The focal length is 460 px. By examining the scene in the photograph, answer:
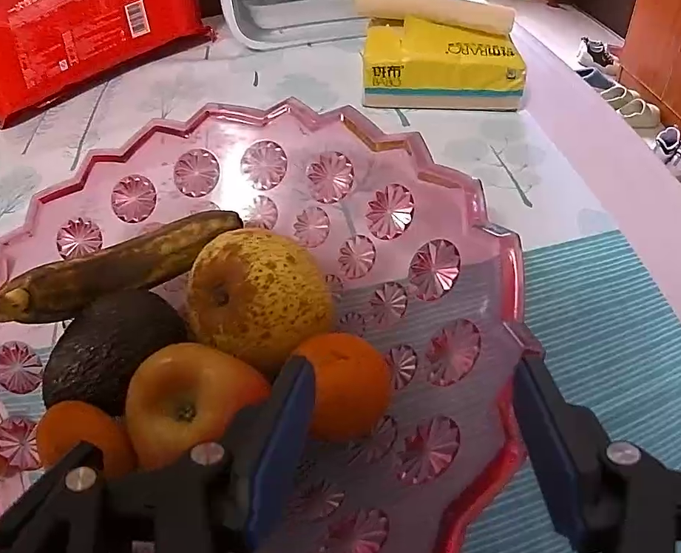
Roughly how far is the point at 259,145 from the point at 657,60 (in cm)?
198.9

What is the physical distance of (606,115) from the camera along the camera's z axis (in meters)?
0.343

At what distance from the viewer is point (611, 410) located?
7.52 inches

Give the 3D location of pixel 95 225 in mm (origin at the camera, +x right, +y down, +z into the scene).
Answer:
(-147, -28, 240)

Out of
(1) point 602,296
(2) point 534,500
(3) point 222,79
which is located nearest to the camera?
(2) point 534,500

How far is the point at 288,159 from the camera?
255 millimetres

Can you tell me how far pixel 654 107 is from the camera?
58.10 inches

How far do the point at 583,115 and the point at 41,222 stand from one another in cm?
42.5

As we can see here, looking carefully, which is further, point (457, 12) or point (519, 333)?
point (457, 12)

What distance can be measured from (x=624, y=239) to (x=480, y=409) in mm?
190

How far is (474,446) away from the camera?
0.137m

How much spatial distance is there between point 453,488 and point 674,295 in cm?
20.5

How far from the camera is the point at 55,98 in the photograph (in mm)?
430

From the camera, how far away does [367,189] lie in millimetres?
237

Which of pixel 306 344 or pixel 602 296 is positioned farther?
pixel 602 296

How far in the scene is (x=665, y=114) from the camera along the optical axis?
1.472m

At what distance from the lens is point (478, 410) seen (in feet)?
0.484

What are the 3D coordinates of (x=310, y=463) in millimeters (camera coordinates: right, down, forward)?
(-14, 78, 179)

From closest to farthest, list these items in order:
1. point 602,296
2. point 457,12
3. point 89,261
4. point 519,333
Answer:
point 519,333
point 89,261
point 602,296
point 457,12

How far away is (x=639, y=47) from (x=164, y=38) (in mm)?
1996

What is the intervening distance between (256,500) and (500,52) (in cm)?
35.8

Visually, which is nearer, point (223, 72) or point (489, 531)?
point (489, 531)

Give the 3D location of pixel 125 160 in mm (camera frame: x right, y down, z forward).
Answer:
(-133, -67, 247)
